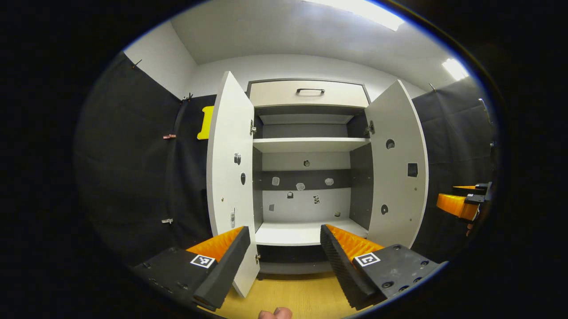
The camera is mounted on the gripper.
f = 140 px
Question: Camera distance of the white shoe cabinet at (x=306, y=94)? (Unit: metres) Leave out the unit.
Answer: 0.521

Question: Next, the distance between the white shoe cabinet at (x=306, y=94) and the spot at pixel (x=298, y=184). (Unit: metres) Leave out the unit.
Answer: 0.533

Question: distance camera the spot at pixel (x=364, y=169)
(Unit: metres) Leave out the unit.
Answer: 0.574

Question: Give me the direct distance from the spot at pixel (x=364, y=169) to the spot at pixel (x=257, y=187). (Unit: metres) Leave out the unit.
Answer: 0.509

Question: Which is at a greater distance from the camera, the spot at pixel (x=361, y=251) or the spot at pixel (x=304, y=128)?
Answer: spot at pixel (x=304, y=128)

